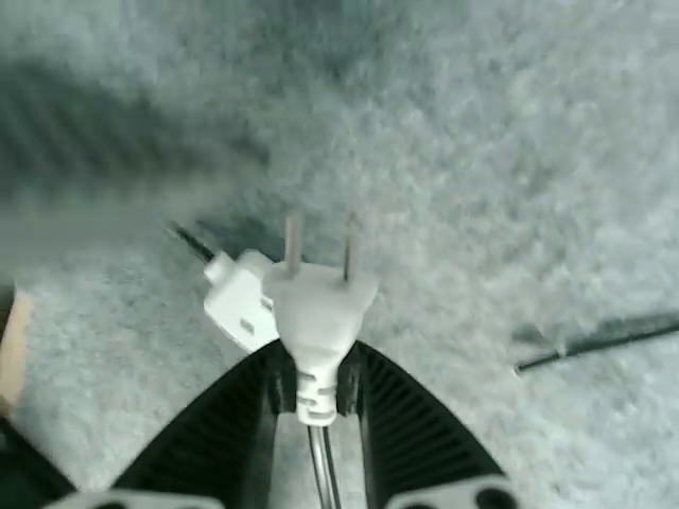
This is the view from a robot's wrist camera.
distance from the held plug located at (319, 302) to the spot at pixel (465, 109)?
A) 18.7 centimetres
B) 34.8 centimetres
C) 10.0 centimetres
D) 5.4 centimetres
C) 10.0 centimetres
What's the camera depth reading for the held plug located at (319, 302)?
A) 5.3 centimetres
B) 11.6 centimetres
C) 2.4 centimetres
B) 11.6 centimetres
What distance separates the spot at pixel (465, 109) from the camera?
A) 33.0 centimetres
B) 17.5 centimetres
B) 17.5 centimetres
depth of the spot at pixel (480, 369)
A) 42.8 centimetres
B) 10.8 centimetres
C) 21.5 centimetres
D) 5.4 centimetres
C) 21.5 centimetres
